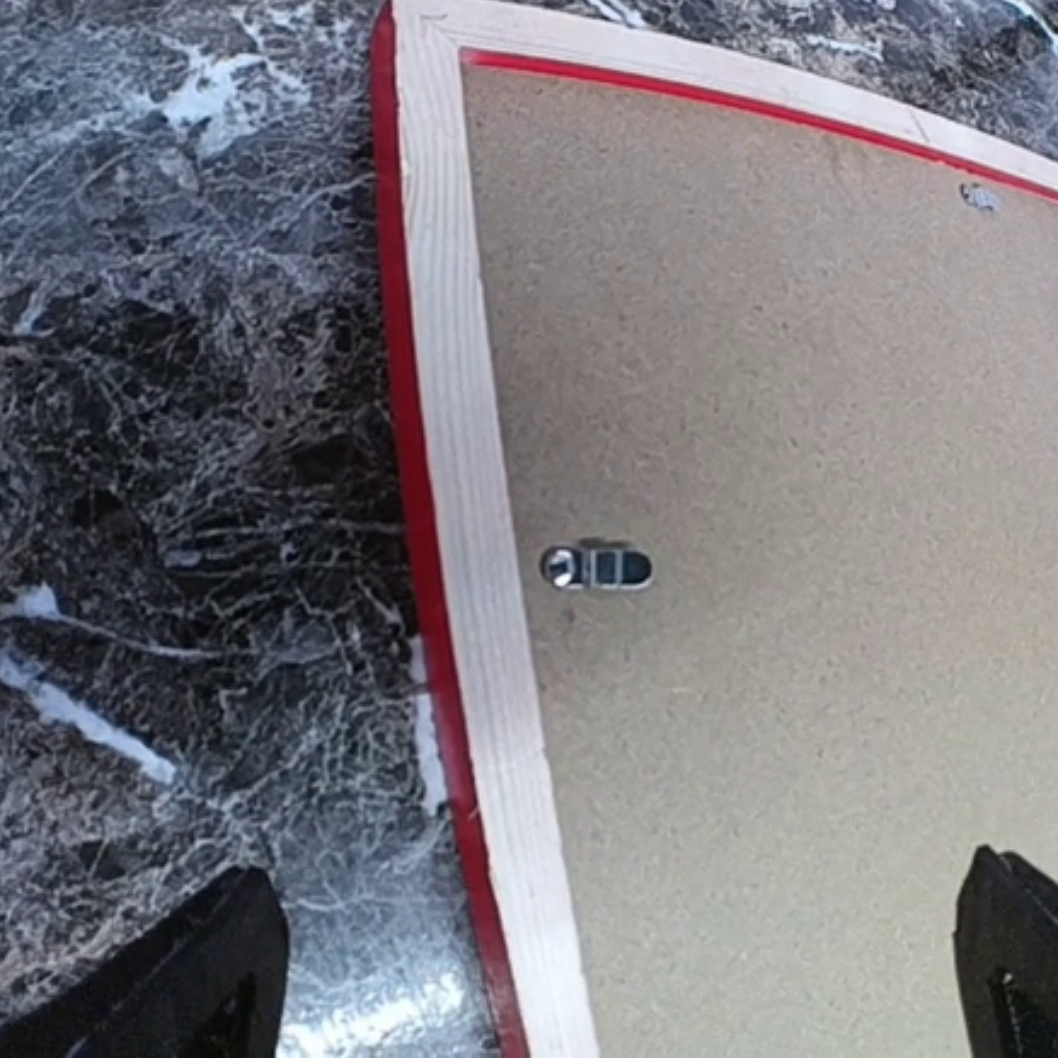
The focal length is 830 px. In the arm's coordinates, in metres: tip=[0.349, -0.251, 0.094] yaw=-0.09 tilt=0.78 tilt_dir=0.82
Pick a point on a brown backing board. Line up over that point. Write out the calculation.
Brown backing board: at (826, 381)
Going straight down, the gripper lands at: (420, 802)
Gap right in the image ~ 0.103 m
Gap up in the image ~ 0.100 m
Image right, in the arm's axes = (cos(yaw), sin(yaw)) = (cos(-0.09), sin(-0.09)) = (0.996, -0.090)
Image up, in the arm's axes = (-sin(yaw), cos(yaw)) = (0.090, 0.996)
Move = gap right * image right + gap up * image up = 0.103 * (0.996, -0.090) + 0.100 * (0.090, 0.996) = (0.112, 0.090) m
Goal = tip + move = (0.349, -0.251) + (0.112, 0.090) = (0.461, -0.161) m
Distance to move = sqrt(0.112**2 + 0.090**2) = 0.144 m
Lined up before moving (within 0.02 m)? 0.144 >= 0.02, so no
